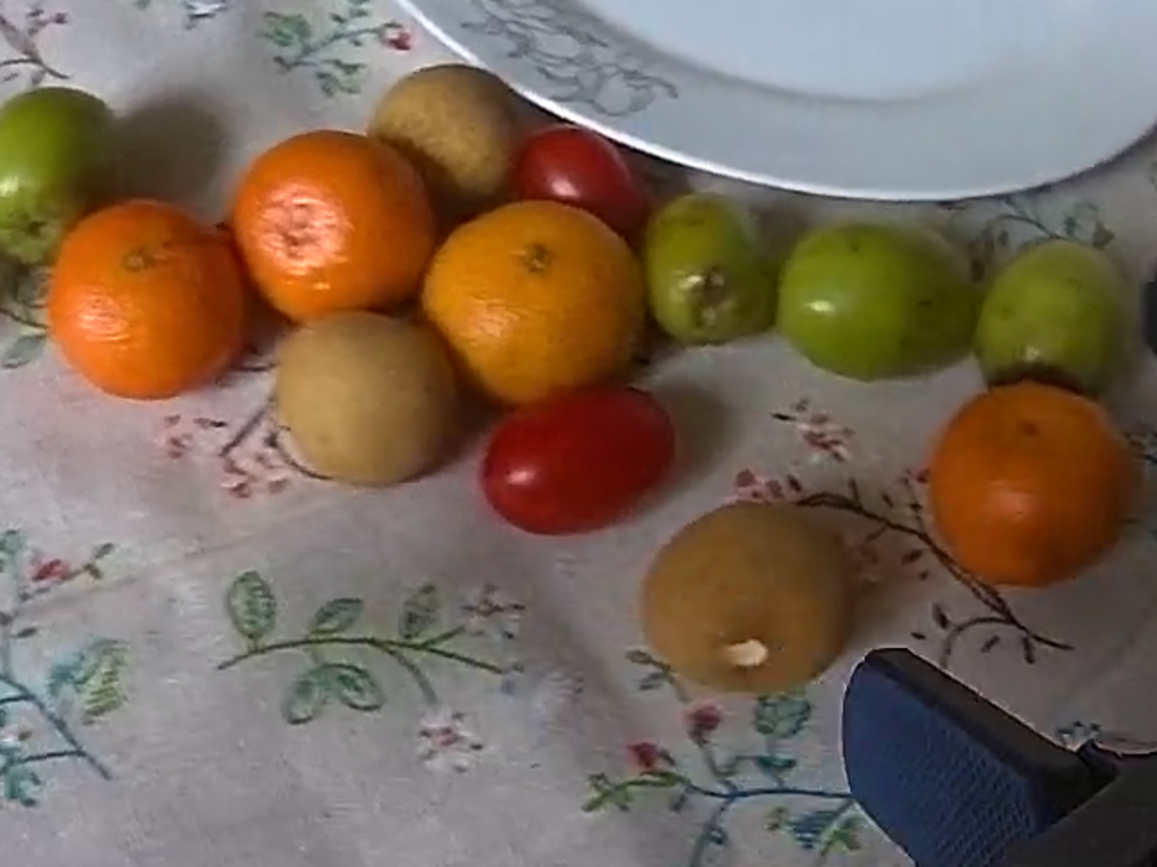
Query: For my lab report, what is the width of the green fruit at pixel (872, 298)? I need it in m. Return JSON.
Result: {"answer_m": 0.025}
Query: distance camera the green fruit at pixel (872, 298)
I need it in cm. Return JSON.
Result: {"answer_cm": 21.0}
